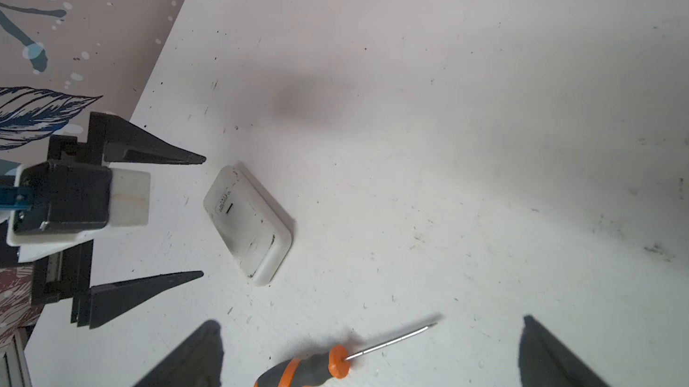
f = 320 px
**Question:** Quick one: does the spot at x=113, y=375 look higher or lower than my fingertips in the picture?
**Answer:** Lower

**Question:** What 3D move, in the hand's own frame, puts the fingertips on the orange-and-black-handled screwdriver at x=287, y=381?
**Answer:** 5.9 centimeters left, then 14.8 centimeters down, then 7.2 centimeters forward

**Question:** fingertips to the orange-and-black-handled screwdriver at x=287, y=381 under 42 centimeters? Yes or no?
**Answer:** Yes

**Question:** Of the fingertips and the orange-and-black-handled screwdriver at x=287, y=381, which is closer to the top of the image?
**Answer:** The fingertips

